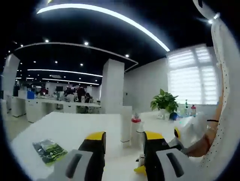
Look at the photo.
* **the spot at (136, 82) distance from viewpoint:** 3.3 m.
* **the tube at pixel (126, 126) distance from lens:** 0.3 m.
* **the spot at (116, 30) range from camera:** 1.5 m.
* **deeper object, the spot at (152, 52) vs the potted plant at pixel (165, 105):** The spot at (152, 52).
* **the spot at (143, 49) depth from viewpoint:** 2.2 m.
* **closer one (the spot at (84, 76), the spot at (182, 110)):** The spot at (182, 110).
